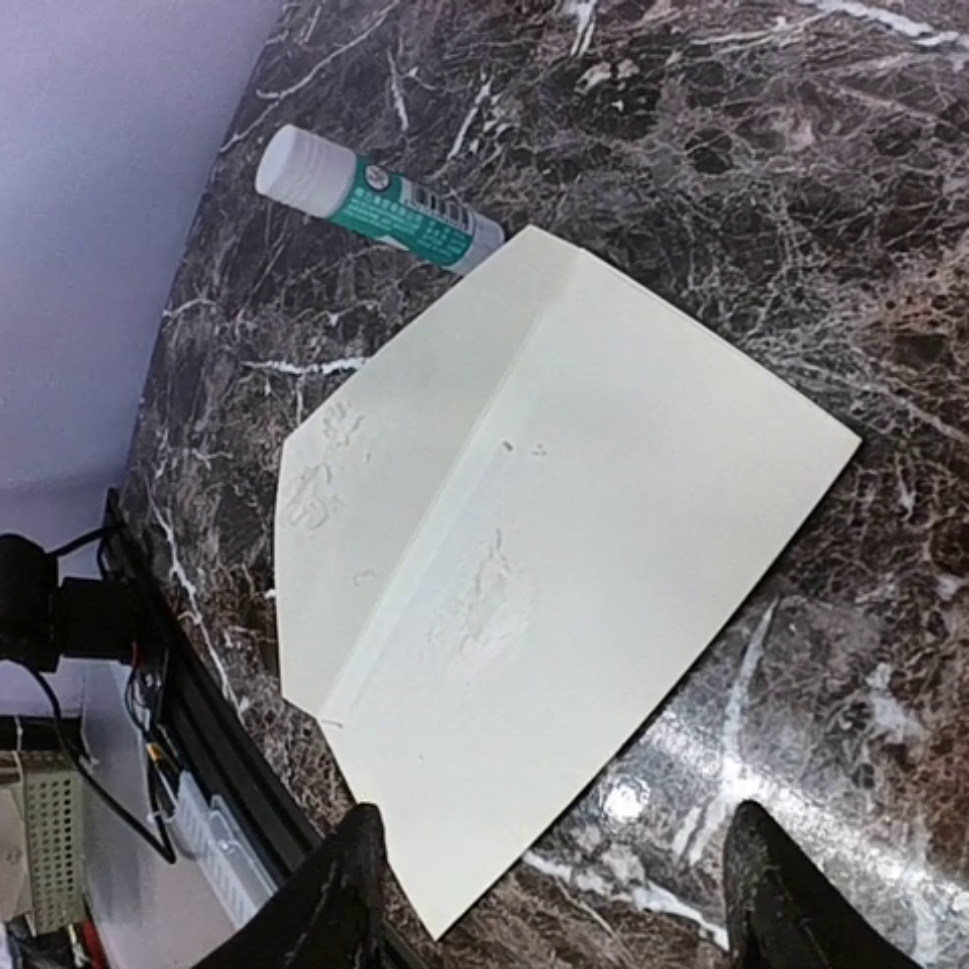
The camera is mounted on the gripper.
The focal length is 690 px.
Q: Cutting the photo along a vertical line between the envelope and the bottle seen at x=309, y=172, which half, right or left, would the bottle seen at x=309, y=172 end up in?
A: left
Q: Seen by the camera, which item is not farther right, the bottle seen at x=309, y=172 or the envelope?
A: the bottle
